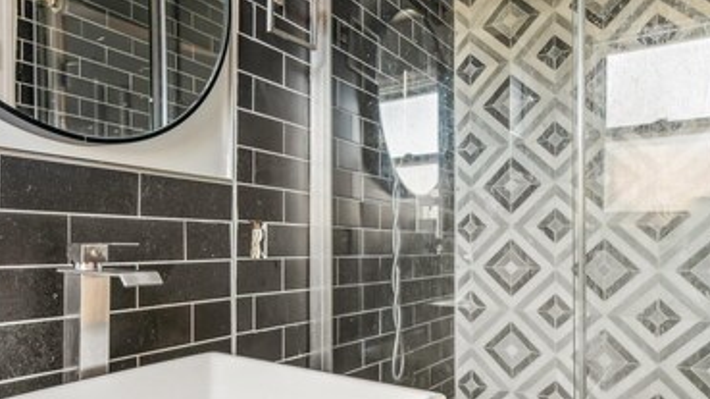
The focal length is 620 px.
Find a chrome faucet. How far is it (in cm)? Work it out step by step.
Location: (95, 303)
Opposite edges: (79, 376), (108, 243)
Apparent span = √((108 − 79)² + (376 − 243)²) = 136 px
Real span ≈ 16.6 cm
Depth = focal length × real span ÷ apparent span = 620 × 16.6 ÷ 136 = 75.7 cm
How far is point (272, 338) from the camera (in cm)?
112.8
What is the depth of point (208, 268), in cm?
99.2
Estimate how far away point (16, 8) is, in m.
0.743
